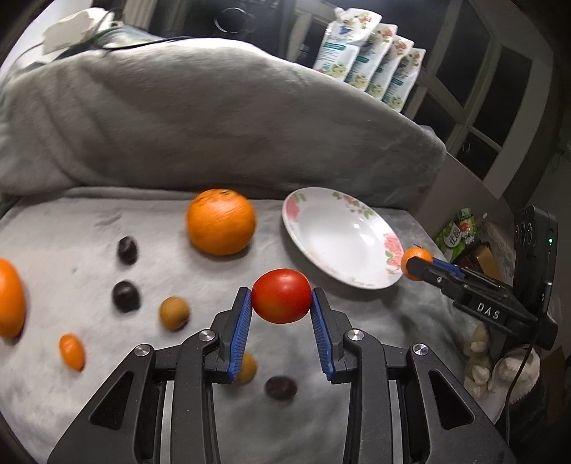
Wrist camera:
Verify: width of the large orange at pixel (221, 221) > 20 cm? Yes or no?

No

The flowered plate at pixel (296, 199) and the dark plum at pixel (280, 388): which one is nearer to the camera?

dark plum

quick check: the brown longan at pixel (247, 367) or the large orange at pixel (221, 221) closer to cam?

brown longan

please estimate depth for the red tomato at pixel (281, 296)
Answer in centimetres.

10.6

